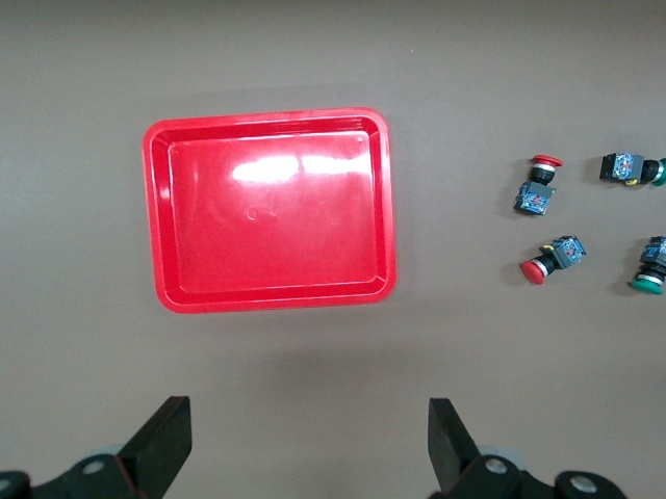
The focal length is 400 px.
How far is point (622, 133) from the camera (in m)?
0.563
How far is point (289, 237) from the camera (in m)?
0.574
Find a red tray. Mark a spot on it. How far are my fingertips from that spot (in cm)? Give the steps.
Where the fingertips would meet: at (311, 406), depth ≈ 16.4 cm
Red tray: at (272, 205), depth ≈ 57.0 cm
Forward = object depth - fingertip depth = 57.0 - 16.4 = 40.6 cm
Right of the fingertips ≈ -8.0 cm
Down from the fingertips ≈ -13.1 cm
Straight-line distance = √(forward² + right² + down²) = √(40.6² + (-8.0)² + (-13.1)²) = 43.4 cm
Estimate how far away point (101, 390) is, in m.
0.596
